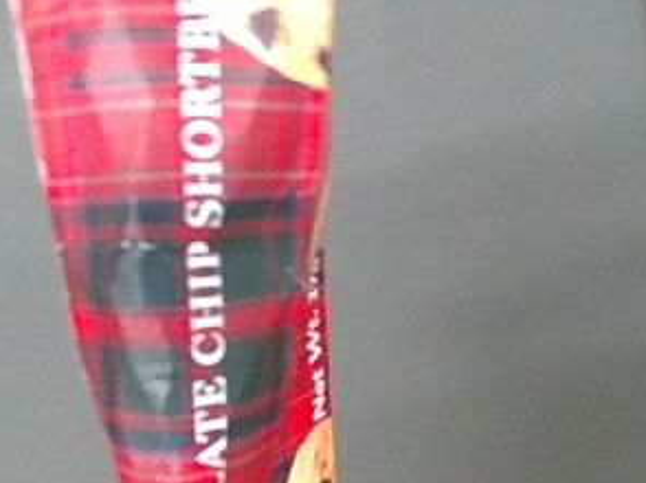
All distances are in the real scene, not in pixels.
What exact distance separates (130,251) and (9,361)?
20.14 inches

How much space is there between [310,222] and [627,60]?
19.03 inches

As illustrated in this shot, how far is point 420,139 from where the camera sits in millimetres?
539

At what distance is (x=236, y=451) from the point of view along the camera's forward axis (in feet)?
0.322

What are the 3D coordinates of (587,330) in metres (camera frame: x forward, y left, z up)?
(0.559, -0.172, -0.059)

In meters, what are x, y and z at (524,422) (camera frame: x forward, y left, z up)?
(0.568, -0.134, -0.122)

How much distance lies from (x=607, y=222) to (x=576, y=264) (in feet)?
0.105

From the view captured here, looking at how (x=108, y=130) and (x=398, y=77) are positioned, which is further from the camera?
(x=398, y=77)

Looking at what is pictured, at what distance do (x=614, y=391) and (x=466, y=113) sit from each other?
0.208 metres

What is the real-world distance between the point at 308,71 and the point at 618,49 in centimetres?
48.4

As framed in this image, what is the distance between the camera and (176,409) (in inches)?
3.72

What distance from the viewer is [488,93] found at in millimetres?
536

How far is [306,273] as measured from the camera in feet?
0.337

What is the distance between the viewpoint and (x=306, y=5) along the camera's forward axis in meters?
0.092

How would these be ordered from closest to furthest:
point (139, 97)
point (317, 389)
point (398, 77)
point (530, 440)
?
point (139, 97)
point (317, 389)
point (398, 77)
point (530, 440)

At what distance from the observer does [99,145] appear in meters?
0.089

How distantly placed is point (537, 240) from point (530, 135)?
66 millimetres

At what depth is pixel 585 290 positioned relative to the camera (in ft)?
1.821

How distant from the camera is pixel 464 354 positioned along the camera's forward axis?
0.561 metres

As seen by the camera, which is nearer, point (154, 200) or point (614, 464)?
point (154, 200)

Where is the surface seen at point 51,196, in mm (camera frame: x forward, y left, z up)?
(93, 30, 5)

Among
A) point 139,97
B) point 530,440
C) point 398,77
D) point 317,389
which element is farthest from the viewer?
point 530,440
